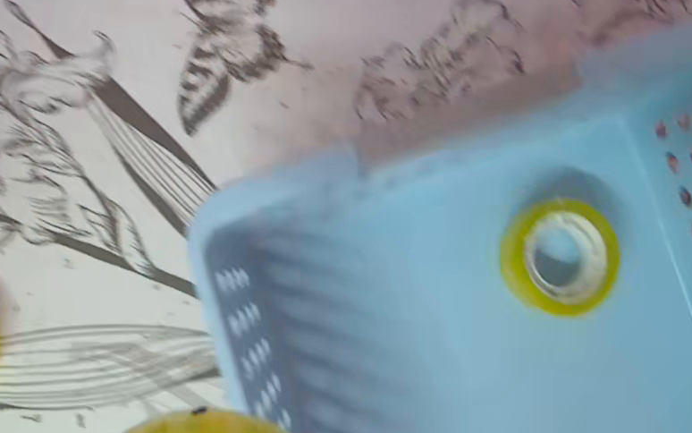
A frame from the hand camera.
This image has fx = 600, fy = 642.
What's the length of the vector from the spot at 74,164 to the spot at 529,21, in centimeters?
23.2
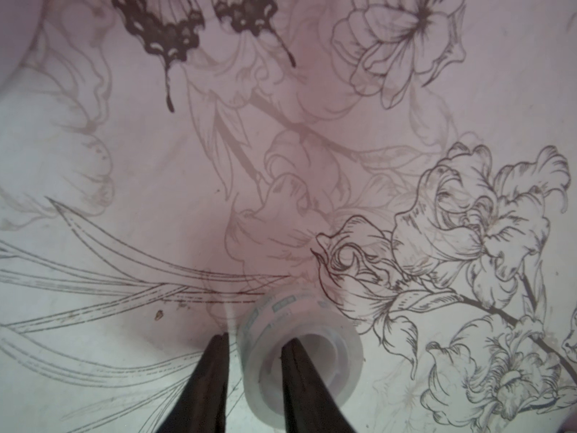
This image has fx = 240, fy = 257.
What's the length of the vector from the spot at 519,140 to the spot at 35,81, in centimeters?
19.5
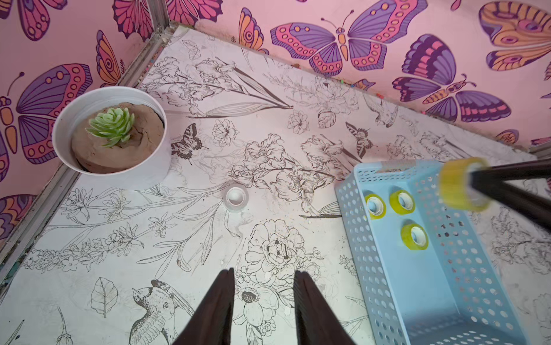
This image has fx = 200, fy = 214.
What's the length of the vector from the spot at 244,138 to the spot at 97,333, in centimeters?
36.2
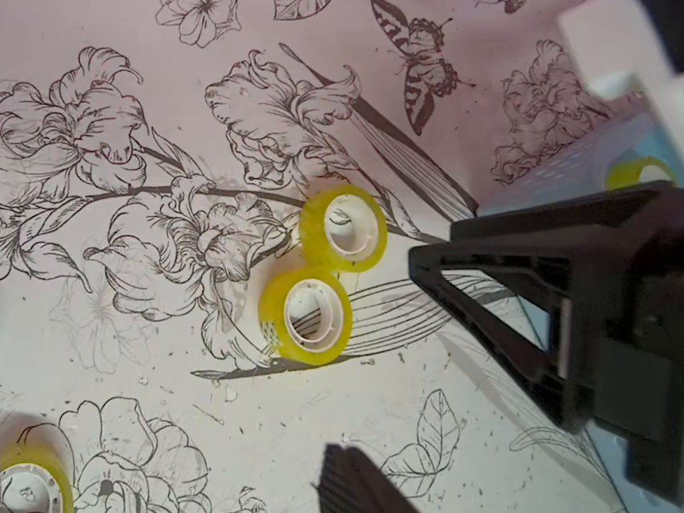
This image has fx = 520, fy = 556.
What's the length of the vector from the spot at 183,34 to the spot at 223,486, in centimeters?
23.5
